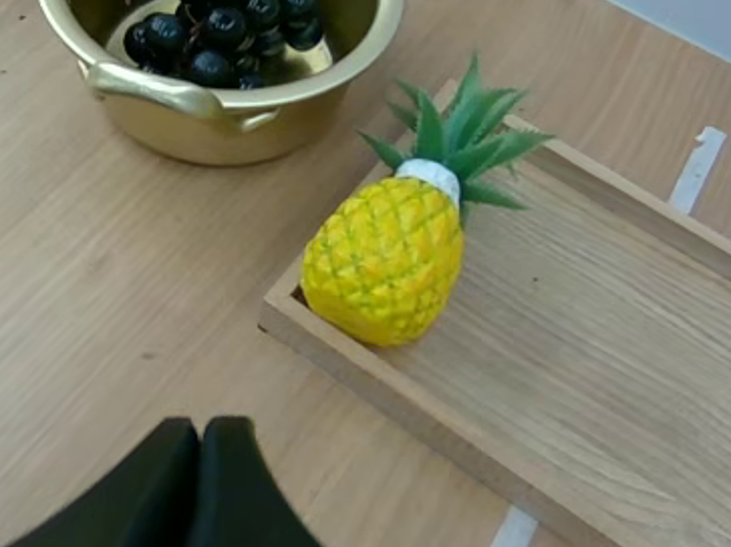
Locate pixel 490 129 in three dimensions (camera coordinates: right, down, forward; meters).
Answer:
(0.053, -0.063, 0.343)

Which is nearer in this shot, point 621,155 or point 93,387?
point 93,387

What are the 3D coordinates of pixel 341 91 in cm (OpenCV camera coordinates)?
(-1.1, -8.3, 35.5)

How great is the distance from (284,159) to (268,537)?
31.8cm

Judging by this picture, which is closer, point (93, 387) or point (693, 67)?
point (93, 387)

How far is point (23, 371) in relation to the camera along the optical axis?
0.31m

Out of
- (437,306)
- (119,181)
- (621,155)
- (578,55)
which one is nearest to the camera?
(437,306)

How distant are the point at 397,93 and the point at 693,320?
183mm

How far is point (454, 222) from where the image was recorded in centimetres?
31.0

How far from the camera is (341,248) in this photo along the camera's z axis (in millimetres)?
293

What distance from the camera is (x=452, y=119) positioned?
33.2cm

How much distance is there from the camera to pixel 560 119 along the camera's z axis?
1.414 feet

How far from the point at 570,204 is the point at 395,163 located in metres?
0.10

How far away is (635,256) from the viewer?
1.253 feet

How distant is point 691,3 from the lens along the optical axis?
46.3 cm

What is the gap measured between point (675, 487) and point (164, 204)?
9.85 inches

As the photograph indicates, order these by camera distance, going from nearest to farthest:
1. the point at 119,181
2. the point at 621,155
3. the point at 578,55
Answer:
the point at 119,181
the point at 621,155
the point at 578,55

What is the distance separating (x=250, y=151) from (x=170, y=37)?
64mm

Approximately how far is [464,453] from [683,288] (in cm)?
14.1

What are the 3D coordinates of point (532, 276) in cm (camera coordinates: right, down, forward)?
(7.5, 0.1, 36.7)

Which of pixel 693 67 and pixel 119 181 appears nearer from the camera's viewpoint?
pixel 119 181

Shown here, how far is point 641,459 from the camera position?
0.33m

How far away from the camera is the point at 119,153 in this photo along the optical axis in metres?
0.37
